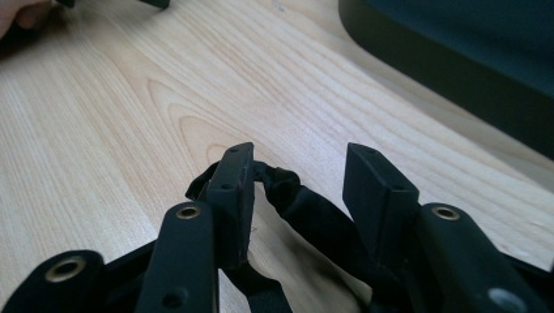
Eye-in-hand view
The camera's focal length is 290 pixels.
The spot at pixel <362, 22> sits 16.4cm from the camera.
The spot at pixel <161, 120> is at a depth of 17.1cm.
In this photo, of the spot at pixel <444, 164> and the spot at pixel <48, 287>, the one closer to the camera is the spot at pixel <48, 287>.
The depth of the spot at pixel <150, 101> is 18.0cm.
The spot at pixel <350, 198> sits 9.7cm from the camera.
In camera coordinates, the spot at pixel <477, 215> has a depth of 11.9cm.
